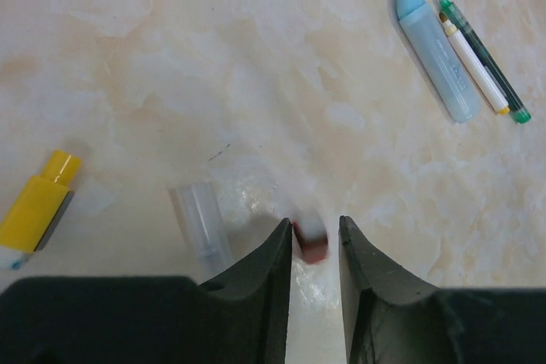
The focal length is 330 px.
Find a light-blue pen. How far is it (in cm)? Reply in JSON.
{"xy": [420, 26], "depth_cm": 20.3}
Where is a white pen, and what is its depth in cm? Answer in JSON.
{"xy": [494, 95], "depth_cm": 23.9}
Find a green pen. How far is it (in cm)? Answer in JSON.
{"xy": [521, 115], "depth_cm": 25.5}
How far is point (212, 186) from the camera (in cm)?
14.7
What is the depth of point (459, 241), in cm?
21.8
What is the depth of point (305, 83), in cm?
17.5
